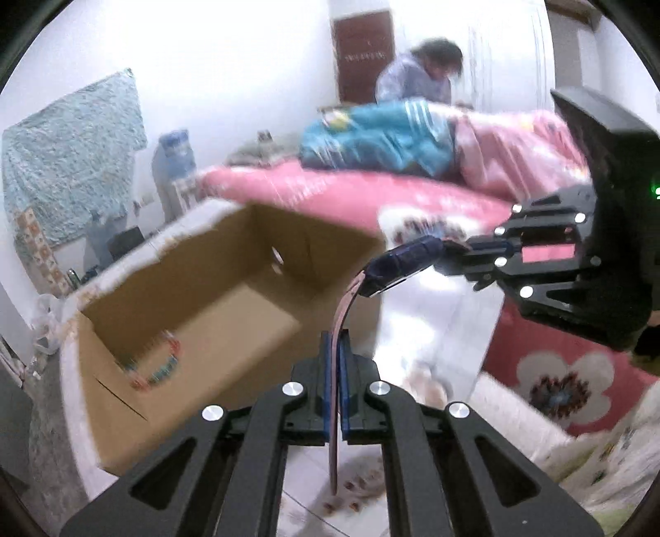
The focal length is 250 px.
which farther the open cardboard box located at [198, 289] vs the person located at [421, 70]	The person.
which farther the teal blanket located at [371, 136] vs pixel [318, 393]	The teal blanket located at [371, 136].
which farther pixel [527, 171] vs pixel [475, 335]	Pixel [527, 171].
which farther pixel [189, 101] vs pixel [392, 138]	Pixel [189, 101].
